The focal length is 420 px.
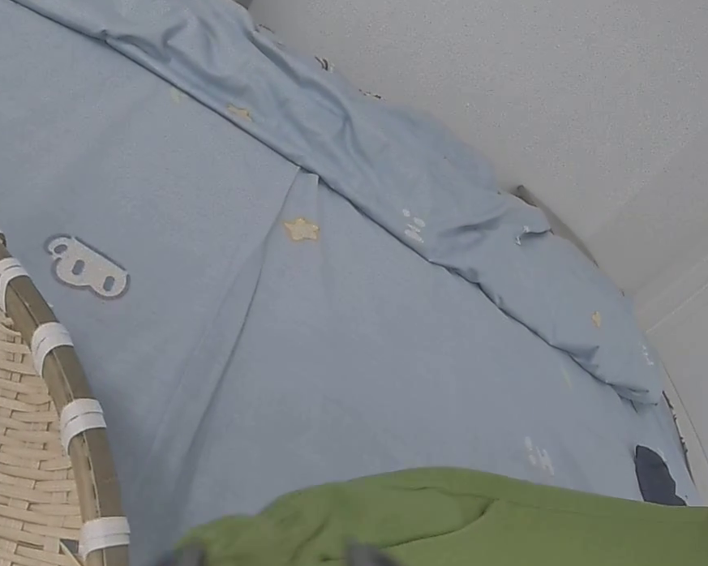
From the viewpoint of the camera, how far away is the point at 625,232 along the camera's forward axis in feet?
4.930

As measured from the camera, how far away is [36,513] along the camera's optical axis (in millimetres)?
106

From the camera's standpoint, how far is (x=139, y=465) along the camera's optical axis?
0.498ft

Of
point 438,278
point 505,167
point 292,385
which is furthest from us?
point 505,167

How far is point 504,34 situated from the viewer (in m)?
1.275

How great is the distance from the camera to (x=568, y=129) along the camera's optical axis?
56.57 inches

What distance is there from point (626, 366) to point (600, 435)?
0.681 feet

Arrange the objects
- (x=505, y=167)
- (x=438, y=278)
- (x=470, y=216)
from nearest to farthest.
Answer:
(x=438, y=278)
(x=470, y=216)
(x=505, y=167)

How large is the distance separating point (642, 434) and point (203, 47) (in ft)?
2.927

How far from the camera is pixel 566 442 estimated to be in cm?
43.0

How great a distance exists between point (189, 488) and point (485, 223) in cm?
50.7

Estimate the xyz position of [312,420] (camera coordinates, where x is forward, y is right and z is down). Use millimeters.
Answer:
(230, -22, 78)

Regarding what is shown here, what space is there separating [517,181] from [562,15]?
59.6cm

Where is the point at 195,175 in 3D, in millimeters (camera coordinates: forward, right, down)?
(321, -125, -89)

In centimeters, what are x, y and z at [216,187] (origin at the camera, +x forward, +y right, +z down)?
(32.6, -10.8, -7.9)

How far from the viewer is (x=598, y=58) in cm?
128.9

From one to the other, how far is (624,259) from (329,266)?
1487mm

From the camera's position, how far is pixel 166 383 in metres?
0.186

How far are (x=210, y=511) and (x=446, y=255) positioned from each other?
408 mm

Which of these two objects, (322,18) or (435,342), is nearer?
(435,342)

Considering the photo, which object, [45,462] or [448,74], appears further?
[448,74]

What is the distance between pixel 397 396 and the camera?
0.294 m

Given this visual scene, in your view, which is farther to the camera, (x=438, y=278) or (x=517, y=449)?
(x=438, y=278)
